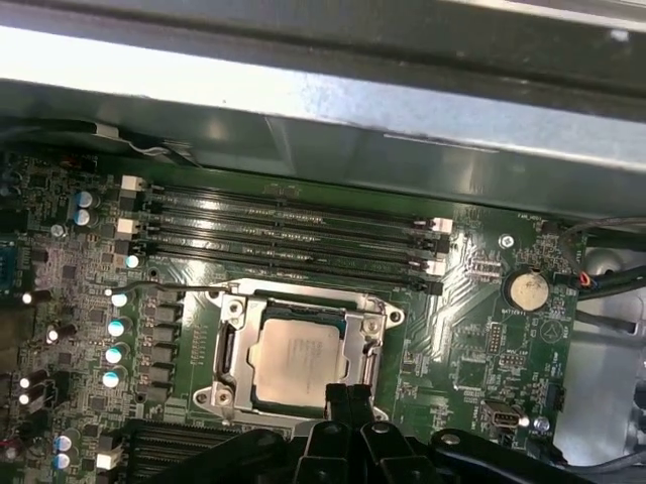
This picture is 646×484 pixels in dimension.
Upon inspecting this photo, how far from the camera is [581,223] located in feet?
0.64

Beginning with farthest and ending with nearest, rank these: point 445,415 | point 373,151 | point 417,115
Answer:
point 445,415 → point 373,151 → point 417,115

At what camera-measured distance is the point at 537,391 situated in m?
0.21

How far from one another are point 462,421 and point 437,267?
89 mm

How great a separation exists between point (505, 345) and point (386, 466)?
0.14 metres

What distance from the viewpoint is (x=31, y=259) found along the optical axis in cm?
20.1

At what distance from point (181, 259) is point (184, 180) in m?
0.04

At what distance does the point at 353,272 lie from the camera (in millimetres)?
205

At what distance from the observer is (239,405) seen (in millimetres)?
202

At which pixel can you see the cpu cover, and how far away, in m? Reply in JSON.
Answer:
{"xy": [367, 338], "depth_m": 0.204}

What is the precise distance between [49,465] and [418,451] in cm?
20.6

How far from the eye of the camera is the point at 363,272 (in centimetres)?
20.5

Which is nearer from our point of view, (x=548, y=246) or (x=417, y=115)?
(x=417, y=115)

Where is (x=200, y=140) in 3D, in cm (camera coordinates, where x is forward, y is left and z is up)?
(15.9, 4.8, 4.2)

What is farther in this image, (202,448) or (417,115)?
(202,448)

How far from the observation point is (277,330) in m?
0.20

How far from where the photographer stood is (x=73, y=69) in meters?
0.06

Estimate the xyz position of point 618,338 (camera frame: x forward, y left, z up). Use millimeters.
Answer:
(228, -171, -53)
